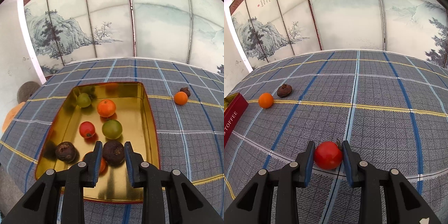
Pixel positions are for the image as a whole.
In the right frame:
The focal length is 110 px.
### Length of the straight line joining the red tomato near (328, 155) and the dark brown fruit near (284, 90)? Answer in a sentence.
My estimate is 18.4 centimetres.

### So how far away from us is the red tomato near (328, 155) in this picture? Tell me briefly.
About 9.4 centimetres.

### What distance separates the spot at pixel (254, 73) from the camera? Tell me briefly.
Approximately 49.2 centimetres.

